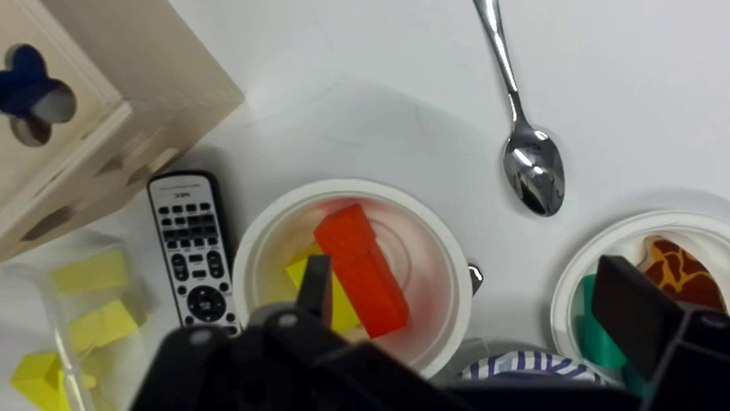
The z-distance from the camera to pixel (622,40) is 31.4 cm.
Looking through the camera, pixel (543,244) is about 35.2 cm away.
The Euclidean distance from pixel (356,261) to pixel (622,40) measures 22.2 cm.
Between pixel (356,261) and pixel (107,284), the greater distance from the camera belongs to pixel (107,284).
